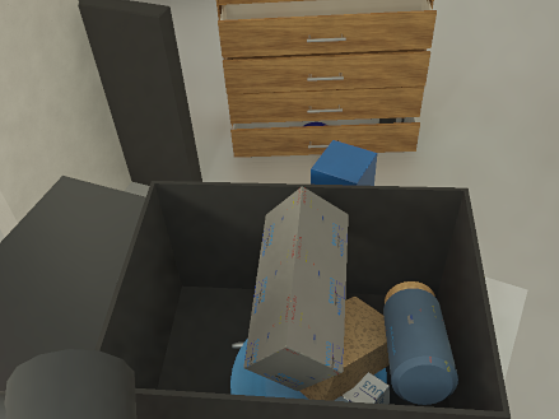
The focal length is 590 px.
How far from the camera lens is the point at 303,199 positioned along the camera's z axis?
67.5 cm

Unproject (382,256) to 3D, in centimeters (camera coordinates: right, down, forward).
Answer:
(14.4, 6.6, 83.2)

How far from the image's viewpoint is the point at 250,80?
2180 millimetres

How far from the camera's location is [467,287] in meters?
0.690

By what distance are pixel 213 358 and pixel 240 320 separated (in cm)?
7.3

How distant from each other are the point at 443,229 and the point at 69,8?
4.812 feet

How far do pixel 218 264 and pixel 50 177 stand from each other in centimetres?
121.0

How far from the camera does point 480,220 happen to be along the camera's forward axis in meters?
2.120

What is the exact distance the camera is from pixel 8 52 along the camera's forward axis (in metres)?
1.614

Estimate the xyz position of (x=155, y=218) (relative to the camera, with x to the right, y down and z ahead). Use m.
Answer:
(-0.163, 0.012, 0.777)

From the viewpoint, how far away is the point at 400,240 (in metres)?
0.805

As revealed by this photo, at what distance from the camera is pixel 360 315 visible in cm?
73.0

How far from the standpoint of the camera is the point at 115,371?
1.047 feet

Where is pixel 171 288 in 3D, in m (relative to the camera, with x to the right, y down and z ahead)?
(-0.158, 0.116, 0.859)

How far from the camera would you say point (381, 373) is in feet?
2.439
